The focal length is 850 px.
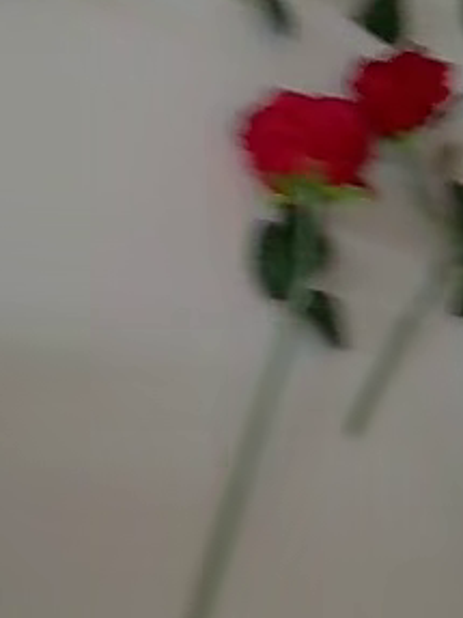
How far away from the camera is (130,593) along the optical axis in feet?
1.363

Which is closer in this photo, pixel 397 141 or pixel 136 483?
pixel 136 483

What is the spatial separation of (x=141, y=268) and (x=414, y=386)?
0.757 ft

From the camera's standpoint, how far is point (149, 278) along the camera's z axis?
0.489m

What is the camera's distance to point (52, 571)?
0.397 m

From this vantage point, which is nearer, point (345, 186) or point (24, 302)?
point (24, 302)

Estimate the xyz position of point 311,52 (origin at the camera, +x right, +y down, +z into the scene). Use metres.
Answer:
(0.062, -0.199, 0.658)

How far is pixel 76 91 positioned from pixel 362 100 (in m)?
0.236

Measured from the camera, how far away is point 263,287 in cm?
54.2

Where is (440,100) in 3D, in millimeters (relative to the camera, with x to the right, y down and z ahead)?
(160, -161, 638)

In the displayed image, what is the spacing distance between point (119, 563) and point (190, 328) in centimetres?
14.0

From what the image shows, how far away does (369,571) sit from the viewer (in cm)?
51.5

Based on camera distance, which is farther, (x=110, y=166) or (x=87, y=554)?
(x=110, y=166)

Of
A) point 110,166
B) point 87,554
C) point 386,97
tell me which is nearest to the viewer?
point 87,554

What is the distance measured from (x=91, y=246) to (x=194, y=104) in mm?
142

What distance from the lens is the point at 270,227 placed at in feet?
1.839

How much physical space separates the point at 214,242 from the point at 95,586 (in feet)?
0.717

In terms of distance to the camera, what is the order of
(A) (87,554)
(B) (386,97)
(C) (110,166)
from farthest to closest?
(B) (386,97)
(C) (110,166)
(A) (87,554)

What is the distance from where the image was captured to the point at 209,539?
1.490 feet

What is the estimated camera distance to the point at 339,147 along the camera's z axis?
1.711ft

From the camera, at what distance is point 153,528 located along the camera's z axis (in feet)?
1.431

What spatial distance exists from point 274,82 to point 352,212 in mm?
109

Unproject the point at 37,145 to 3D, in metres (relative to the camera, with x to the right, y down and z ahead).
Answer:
(-0.103, -0.088, 0.472)
